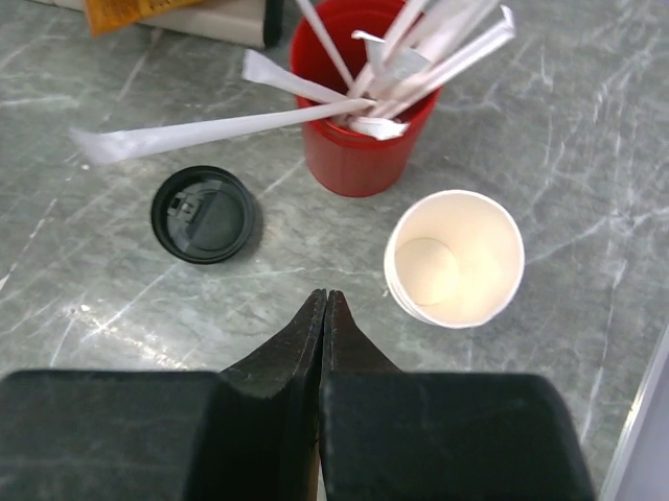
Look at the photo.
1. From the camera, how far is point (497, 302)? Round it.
roughly 11 inches
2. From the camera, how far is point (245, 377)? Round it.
roughly 3 inches
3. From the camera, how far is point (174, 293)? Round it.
roughly 16 inches
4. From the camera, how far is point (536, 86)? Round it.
roughly 17 inches
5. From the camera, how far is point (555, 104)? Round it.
roughly 17 inches
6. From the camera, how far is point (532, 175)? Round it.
roughly 17 inches
